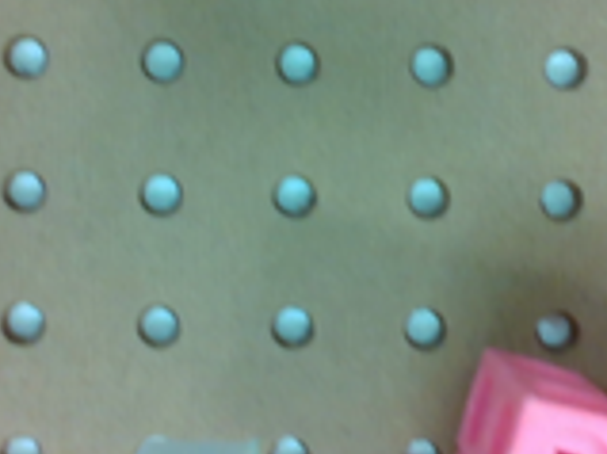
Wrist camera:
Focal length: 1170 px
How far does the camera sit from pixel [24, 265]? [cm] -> 20.5 centimetres.
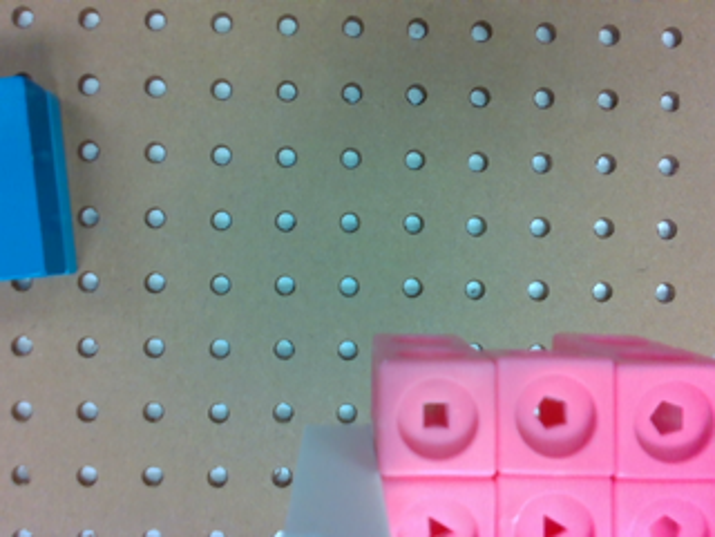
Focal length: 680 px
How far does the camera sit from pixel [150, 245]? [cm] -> 26.1 centimetres.
